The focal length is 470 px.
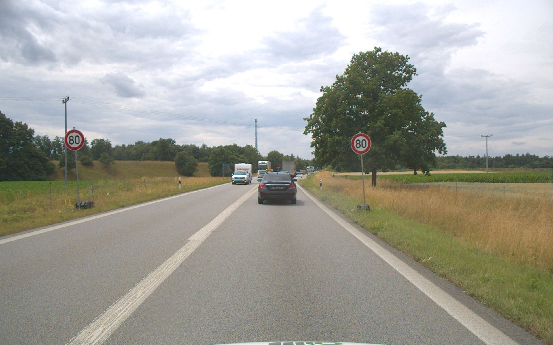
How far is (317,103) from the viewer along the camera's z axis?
1661 inches

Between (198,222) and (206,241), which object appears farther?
(198,222)

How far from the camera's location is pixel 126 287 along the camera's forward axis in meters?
6.02

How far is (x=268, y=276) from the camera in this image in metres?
6.81

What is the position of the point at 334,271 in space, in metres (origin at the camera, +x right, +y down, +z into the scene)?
(0.83, 1.51, 7.22)

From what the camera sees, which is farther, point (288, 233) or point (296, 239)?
point (288, 233)

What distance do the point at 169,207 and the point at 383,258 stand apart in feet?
41.6

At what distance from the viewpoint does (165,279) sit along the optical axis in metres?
6.48

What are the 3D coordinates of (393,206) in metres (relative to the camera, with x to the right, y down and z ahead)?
(5.21, 1.64, 21.61)

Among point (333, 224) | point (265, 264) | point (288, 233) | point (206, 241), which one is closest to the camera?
point (265, 264)

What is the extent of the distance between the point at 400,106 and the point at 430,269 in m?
31.2

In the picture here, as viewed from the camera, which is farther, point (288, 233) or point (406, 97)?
point (406, 97)

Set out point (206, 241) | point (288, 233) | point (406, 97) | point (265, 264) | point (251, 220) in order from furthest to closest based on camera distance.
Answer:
point (406, 97) > point (251, 220) > point (288, 233) > point (206, 241) > point (265, 264)

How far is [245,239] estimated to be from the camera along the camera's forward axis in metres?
10.5

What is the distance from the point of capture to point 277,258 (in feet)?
26.9

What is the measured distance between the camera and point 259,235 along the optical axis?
11.0 meters

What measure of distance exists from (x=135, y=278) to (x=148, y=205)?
14444mm

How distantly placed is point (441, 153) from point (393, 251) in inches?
1287

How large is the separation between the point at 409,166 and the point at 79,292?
38813mm

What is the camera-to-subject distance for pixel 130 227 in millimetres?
12583

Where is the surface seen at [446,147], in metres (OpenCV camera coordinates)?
(13.68, -1.77, 38.55)

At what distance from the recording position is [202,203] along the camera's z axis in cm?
2146

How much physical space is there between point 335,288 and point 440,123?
38.1 m
